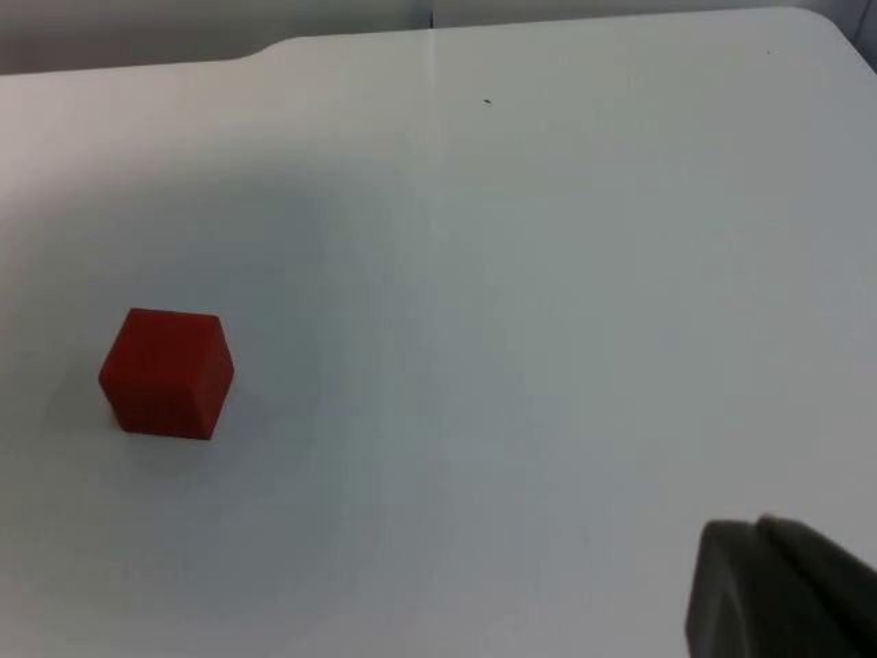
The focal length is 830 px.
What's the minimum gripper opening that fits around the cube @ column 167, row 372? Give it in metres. 0.073 m.
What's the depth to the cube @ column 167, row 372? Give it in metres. 0.421 m.
